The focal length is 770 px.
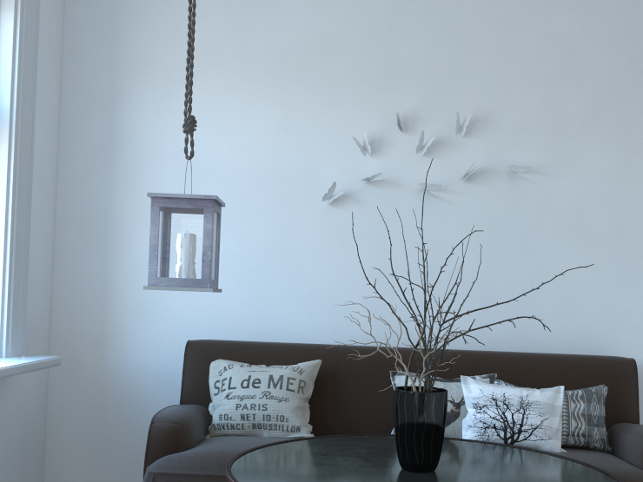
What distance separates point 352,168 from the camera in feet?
12.8

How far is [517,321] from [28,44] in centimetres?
262

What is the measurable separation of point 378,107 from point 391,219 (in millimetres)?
570

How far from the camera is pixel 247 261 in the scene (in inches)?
154

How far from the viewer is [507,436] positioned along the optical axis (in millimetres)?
3184

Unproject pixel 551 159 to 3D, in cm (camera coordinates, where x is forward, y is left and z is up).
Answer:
(386, -115, 41)

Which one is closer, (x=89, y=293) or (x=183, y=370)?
(x=183, y=370)

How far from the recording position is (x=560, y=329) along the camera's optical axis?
3.80 m

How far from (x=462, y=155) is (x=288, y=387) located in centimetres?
147

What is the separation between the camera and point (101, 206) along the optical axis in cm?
397

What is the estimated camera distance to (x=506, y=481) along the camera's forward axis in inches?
94.6

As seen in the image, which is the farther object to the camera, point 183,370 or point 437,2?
point 437,2

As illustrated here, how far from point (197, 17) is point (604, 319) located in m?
2.55

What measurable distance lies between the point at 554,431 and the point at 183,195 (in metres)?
1.85

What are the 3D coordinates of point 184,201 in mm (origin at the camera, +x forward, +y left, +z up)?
(2558, 449, 130)

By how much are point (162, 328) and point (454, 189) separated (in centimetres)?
163

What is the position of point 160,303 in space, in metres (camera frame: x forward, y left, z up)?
(3.92, 0.82, -0.32)

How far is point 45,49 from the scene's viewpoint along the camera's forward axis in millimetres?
3838

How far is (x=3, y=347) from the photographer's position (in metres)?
3.33

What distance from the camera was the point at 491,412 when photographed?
10.6ft

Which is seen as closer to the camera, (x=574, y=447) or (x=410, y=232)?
(x=574, y=447)
